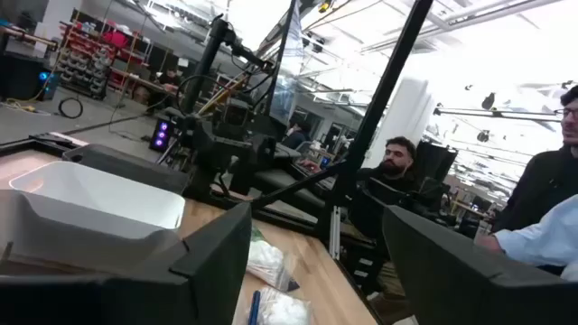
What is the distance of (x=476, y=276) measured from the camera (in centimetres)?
6.1

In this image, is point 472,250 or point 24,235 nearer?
point 472,250

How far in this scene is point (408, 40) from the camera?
0.654m

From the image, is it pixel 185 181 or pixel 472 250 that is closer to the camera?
pixel 472 250

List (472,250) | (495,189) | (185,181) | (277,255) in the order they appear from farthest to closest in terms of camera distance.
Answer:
(495,189) → (185,181) → (277,255) → (472,250)

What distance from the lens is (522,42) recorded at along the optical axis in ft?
9.842

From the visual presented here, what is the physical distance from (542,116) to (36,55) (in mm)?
5926

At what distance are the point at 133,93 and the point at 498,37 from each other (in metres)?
4.581

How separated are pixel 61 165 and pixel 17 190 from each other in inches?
4.98

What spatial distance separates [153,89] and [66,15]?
1.264 m

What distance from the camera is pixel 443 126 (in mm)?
4074

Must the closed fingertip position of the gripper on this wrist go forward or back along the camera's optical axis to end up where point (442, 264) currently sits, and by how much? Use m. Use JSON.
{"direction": "back", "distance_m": 0.038}

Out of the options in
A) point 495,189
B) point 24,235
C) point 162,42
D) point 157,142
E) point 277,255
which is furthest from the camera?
point 162,42

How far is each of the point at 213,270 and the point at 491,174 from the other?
4380mm

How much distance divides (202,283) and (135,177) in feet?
1.797

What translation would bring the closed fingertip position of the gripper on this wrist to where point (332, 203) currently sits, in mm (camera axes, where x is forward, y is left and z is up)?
(720, -107, -90)

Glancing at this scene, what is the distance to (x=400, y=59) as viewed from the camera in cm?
66.7

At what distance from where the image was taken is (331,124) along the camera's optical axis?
423.6 cm

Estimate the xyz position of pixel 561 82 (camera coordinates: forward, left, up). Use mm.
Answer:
(3176, -2959, 906)

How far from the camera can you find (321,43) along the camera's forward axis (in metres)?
4.361

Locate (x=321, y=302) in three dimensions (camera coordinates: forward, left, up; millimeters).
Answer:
(439, -46, -208)

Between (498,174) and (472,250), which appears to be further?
(498,174)

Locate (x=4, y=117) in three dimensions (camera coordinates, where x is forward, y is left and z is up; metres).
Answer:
(2.420, 2.399, 0.395)

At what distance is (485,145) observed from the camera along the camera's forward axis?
377.9 centimetres

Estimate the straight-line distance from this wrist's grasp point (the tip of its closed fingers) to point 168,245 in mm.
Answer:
325

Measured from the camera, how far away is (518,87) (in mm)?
3489

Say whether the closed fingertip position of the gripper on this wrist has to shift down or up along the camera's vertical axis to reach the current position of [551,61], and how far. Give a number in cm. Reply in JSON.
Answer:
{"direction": "up", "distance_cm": 109.3}
